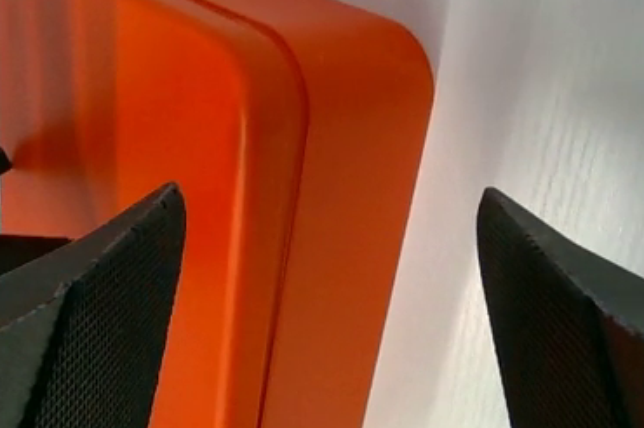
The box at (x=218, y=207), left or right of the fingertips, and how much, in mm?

29 millimeters left

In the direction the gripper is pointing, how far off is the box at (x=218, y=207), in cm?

1.3 centimeters

